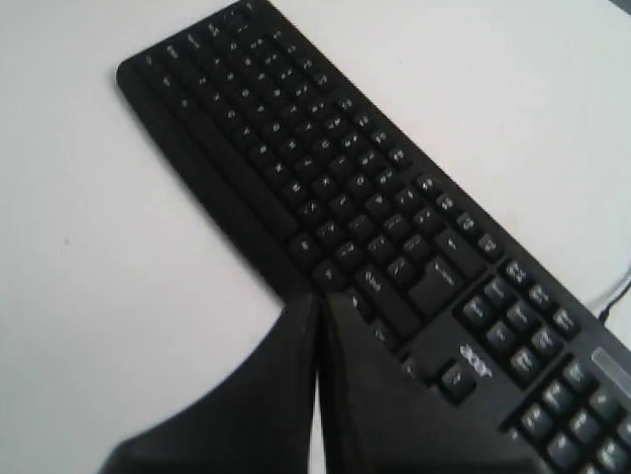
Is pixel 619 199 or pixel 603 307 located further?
pixel 619 199

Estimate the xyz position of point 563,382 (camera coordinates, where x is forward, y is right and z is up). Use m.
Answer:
(0.297, 0.144, -0.084)

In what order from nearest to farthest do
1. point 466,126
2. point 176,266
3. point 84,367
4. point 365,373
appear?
point 365,373, point 84,367, point 176,266, point 466,126

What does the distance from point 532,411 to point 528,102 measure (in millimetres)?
253

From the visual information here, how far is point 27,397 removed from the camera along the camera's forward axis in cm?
29.0

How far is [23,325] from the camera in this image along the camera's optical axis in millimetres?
306

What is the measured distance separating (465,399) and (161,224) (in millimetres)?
223

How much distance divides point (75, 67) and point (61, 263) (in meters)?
0.170

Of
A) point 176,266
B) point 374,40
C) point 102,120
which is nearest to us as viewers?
point 176,266

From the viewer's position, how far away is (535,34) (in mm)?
454

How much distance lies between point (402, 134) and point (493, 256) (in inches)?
4.31

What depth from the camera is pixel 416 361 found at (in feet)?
0.979

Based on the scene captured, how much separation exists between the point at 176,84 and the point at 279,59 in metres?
0.082

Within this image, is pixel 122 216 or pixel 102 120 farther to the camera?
pixel 102 120

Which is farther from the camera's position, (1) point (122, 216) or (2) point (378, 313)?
(1) point (122, 216)

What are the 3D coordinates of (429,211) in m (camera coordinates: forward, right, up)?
(0.340, 0.078, 0.017)

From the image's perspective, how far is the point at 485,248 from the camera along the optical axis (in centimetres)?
33.0

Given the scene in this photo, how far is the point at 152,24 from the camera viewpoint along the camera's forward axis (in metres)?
0.421

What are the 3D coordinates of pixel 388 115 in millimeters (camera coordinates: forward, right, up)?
(401, 59, 98)

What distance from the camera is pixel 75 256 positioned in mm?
327

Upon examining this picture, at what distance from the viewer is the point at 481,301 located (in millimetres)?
315

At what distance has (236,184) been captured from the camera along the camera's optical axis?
1.112 ft

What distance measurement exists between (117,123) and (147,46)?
0.081 metres
